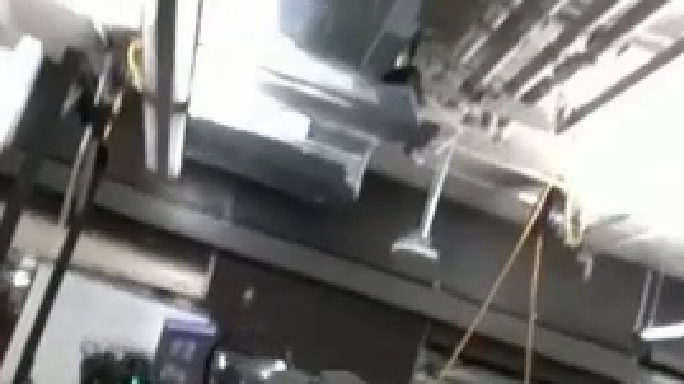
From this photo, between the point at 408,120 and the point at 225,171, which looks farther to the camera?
the point at 225,171

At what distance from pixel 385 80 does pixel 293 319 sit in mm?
1406

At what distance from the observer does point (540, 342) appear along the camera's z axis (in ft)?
15.453

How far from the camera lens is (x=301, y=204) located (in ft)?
15.202

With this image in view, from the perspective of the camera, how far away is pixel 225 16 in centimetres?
359.1

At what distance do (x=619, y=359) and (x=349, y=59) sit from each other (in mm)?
2418

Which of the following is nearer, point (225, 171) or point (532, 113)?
point (532, 113)

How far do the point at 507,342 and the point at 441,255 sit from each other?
60.3 cm

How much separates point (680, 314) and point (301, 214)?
2249mm

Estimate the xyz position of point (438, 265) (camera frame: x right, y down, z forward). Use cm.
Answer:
(52.9, 42.1, 472.1)

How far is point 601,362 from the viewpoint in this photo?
4757mm

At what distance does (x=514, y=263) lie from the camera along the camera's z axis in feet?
15.788

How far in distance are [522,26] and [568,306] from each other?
2051 mm

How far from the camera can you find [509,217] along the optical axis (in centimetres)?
488.2

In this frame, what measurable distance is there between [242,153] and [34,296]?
146.8cm

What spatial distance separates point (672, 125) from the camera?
369.4 centimetres

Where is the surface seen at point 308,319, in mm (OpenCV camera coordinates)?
(-188, 694, 4482)

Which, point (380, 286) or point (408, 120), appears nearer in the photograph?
point (408, 120)

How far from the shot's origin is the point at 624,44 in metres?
3.336

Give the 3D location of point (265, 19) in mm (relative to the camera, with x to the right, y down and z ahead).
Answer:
(-332, -723, 3563)

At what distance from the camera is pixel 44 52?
152.37 inches
